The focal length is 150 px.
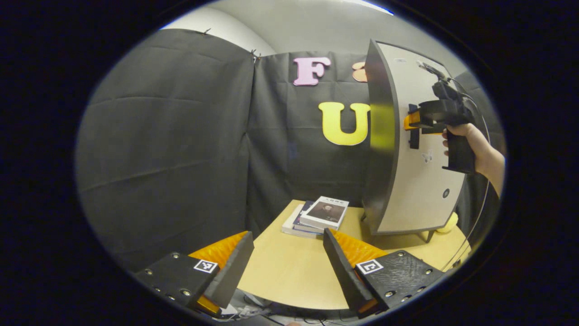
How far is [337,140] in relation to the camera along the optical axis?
2.996ft

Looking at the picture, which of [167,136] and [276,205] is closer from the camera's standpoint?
[167,136]

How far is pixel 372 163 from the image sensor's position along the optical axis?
0.640 metres

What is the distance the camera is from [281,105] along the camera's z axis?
96.8 cm

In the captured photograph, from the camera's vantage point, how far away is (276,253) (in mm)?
496

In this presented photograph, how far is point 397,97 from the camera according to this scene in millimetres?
308

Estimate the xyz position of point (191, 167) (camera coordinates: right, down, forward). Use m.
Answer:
(-0.490, 0.020, 0.617)

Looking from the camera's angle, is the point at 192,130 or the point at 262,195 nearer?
the point at 192,130

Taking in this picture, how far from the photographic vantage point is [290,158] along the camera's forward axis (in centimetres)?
101.2

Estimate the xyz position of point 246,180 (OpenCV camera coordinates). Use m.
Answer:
(-0.299, 0.138, 0.995)

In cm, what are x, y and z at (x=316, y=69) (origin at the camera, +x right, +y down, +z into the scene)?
(21.8, -82.8, 89.1)

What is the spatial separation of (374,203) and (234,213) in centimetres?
84.2

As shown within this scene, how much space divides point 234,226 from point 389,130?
1.064 m

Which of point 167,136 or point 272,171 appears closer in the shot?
point 167,136

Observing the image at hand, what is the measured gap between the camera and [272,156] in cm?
99.1

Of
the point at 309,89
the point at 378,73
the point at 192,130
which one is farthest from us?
the point at 309,89

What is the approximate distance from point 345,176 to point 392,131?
0.608 meters

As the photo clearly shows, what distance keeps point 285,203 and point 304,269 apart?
0.660 m

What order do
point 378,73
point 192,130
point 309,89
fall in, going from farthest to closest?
1. point 309,89
2. point 192,130
3. point 378,73

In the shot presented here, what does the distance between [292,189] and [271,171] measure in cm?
22.1

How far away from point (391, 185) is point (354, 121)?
66.1 centimetres

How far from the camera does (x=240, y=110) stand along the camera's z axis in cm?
89.5

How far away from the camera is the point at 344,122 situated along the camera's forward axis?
904 millimetres
